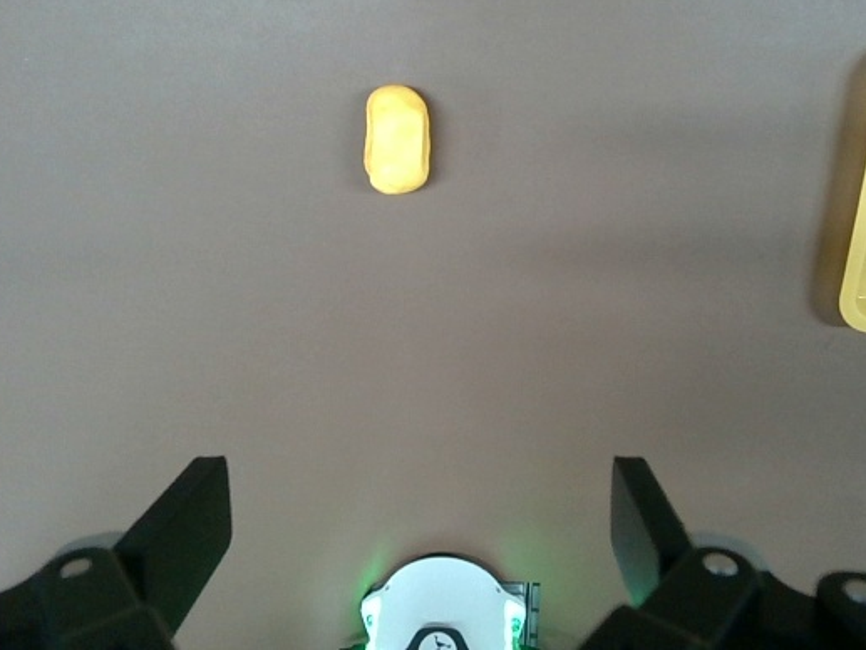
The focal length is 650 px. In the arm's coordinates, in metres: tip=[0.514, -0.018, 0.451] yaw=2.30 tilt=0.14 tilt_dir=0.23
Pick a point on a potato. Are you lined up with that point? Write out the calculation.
Potato: pixel (396, 138)
Spot straight below the gripper: (484, 219)
Gap right in the picture ≈ -0.071 m
Gap up in the picture ≈ 0.077 m
Picture right, in the arm's axes = (cos(yaw), sin(yaw)) = (cos(2.30), sin(2.30)) = (-0.666, 0.746)
Picture up, in the arm's axes = (-sin(yaw), cos(yaw)) = (-0.746, -0.666)
Move = gap right * picture right + gap up * picture up = -0.071 * (-0.666, 0.746) + 0.077 * (-0.746, -0.666) = (-0.010, -0.104) m
Target = tip + move = (0.514, -0.018) + (-0.010, -0.104) = (0.504, -0.122) m
Length of the move = sqrt((-0.010)^2 + (-0.104)^2) = 0.104 m
Lined up (within 0.02 m)? 0.104 >= 0.02, so no
